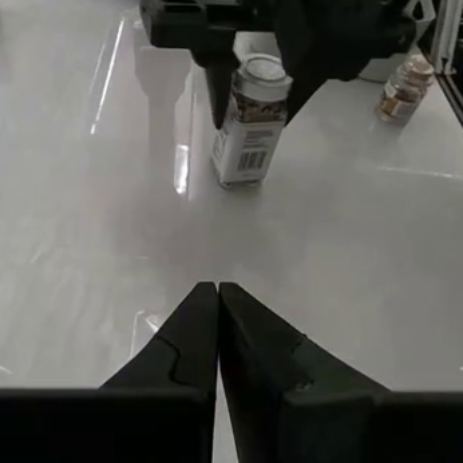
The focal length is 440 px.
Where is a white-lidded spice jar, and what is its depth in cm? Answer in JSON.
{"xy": [256, 111], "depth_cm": 32.0}
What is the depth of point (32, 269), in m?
0.316
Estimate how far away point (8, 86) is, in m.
0.444
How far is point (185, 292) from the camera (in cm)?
31.9
